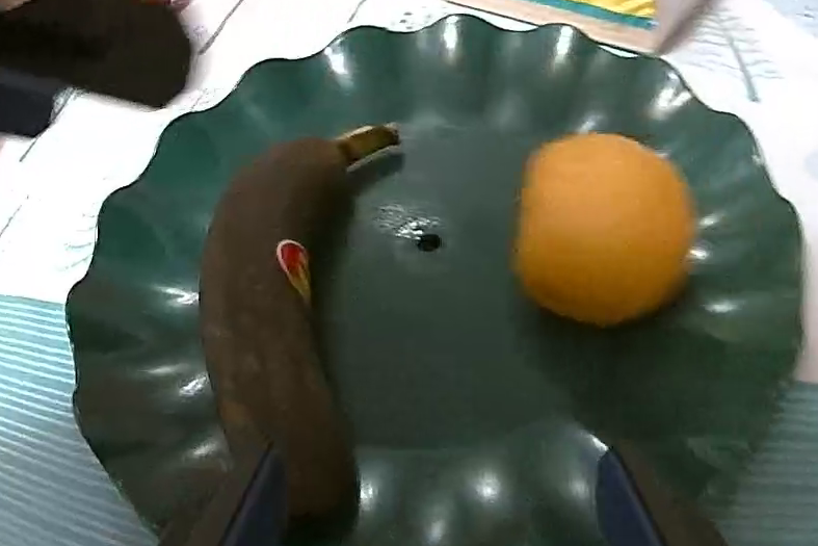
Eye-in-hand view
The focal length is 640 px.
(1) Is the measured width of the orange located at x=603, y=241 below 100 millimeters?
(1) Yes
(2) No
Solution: (1)
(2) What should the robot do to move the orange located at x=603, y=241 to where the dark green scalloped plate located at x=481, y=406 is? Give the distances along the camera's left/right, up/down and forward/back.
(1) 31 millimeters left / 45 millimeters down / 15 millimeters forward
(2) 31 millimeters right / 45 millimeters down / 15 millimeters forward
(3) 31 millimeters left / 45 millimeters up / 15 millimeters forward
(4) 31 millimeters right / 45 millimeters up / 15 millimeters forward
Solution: (1)
